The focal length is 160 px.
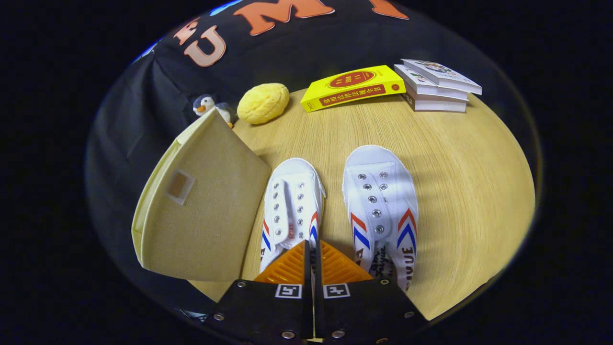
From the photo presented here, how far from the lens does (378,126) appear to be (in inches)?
9.94

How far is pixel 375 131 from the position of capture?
0.249m

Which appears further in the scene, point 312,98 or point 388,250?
point 312,98

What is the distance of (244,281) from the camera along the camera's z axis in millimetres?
65

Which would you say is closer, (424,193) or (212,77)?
(424,193)

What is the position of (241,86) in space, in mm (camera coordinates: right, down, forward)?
(-364, -559, 627)

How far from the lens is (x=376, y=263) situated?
0.384ft

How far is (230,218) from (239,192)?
0.045 m

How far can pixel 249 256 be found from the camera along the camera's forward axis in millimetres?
201

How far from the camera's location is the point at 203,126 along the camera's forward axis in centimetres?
15.8

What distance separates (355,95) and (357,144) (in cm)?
14.4

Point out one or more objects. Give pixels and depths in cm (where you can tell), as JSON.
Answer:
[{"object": "wood-grain table", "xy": [459, 191]}, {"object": "beige fabric box", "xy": [201, 216], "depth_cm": 15.1}]

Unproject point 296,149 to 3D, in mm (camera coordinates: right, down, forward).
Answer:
(-28, -66, 299)

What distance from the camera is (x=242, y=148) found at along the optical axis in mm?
224

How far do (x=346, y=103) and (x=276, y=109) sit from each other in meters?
0.191

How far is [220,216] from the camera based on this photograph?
0.581 ft

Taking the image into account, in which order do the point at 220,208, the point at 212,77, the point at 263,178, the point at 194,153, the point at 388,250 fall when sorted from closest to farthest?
the point at 388,250
the point at 194,153
the point at 220,208
the point at 263,178
the point at 212,77

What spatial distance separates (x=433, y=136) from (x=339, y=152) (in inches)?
6.67
